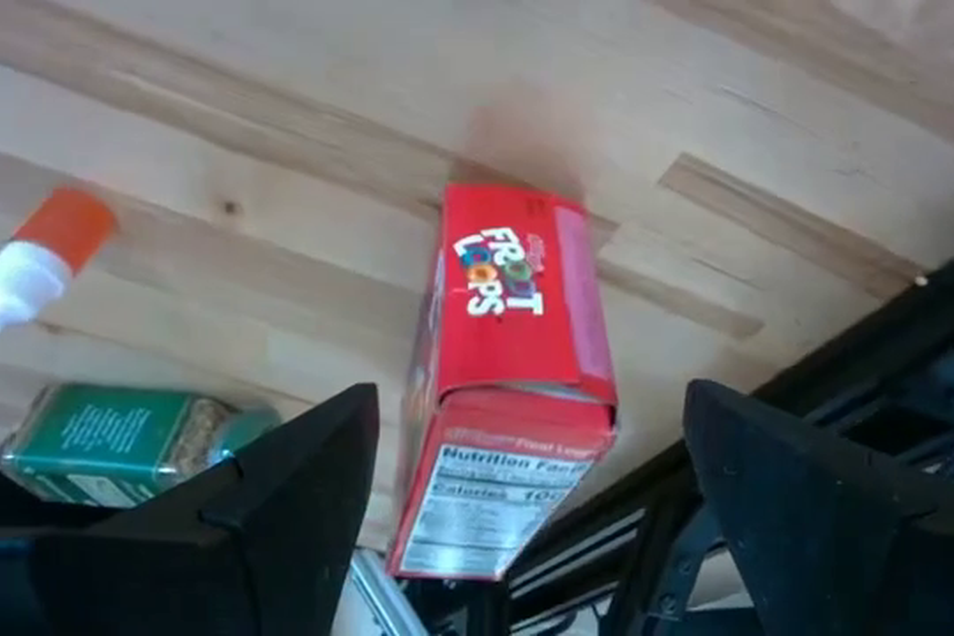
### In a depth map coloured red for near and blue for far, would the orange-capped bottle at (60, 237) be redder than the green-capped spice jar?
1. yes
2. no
1.

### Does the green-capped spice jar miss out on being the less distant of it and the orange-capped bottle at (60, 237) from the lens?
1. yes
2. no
1.

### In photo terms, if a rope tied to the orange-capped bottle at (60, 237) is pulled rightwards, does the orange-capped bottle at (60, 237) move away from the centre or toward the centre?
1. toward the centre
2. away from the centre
1.

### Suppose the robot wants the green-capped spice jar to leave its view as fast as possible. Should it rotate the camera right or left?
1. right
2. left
1.

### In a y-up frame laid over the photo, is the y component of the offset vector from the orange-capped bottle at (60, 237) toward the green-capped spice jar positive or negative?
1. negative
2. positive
1.

